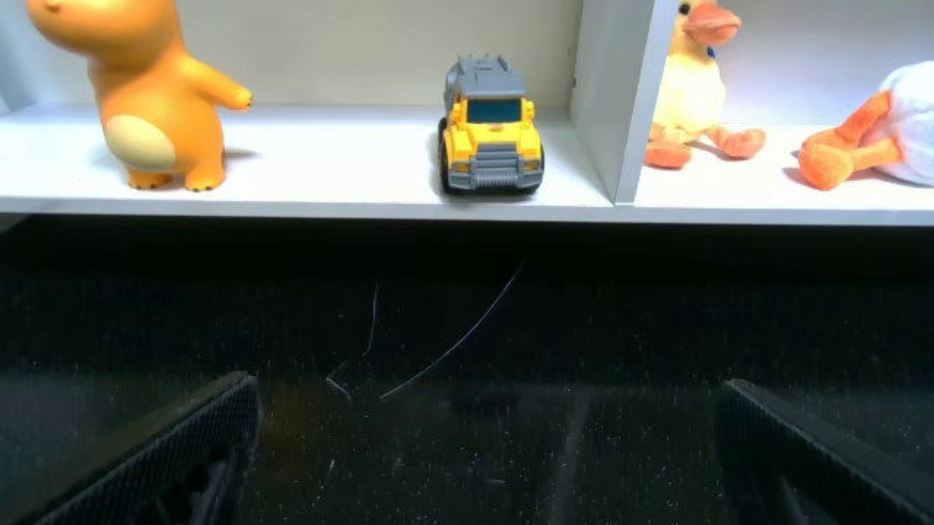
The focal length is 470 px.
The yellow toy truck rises 70 millimetres from the shelf.
